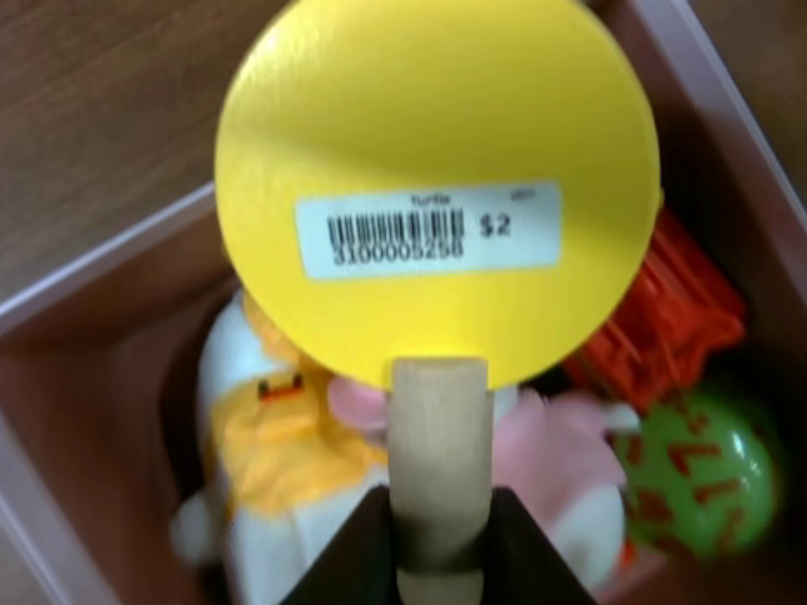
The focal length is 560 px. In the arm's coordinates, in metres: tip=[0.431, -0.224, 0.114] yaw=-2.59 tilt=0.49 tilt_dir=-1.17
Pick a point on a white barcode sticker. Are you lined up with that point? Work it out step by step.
White barcode sticker: pixel (470, 227)
Spot straight below the gripper: (441, 512)
Gap right in the picture ~ 0.003 m
Gap up in the picture ~ 0.044 m
Picture right, in the arm's axes = (cos(yaw), sin(yaw)) = (cos(-2.59), sin(-2.59)) = (-0.852, -0.524)
Picture up, in the arm's axes = (-sin(yaw), cos(yaw)) = (0.524, -0.852)
Move = gap right * picture right + gap up * picture up = 0.003 * (-0.852, -0.524) + 0.044 * (0.524, -0.852) = (0.021, -0.039) m
Target = tip + move = (0.431, -0.224) + (0.021, -0.039) = (0.452, -0.263) m
Distance to move = sqrt(0.021**2 + (-0.039)**2) = 0.044 m
Lined up (within 0.02 m)? 0.044 >= 0.02, so no
